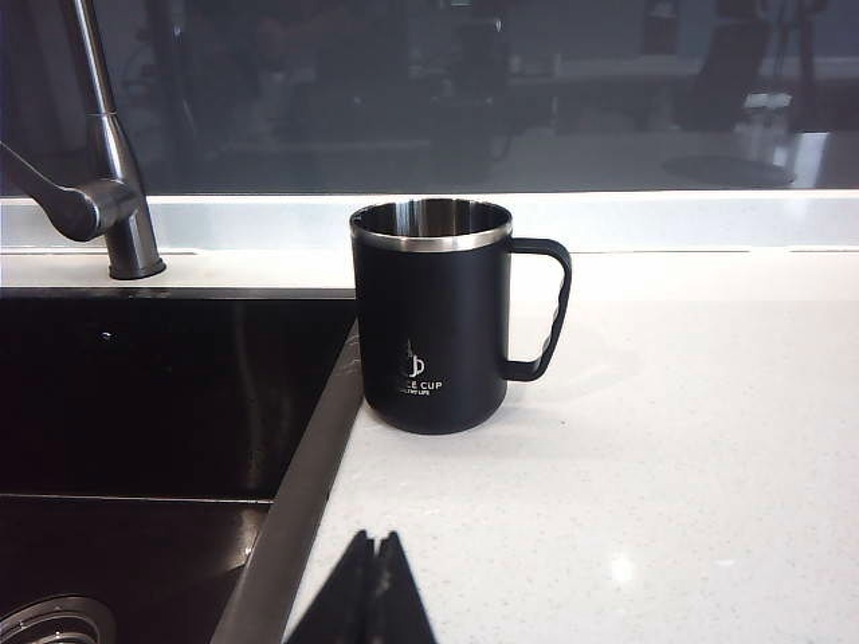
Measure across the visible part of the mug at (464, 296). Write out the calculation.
Physical size ≈ 12.2 cm
Opposite edges: (457, 199), (474, 424)
Apparent size = sqrt((474 - 457)^2 + (424 - 199)^2) = 226 px
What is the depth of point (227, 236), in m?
0.62
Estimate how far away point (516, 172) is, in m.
0.60
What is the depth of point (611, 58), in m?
0.56
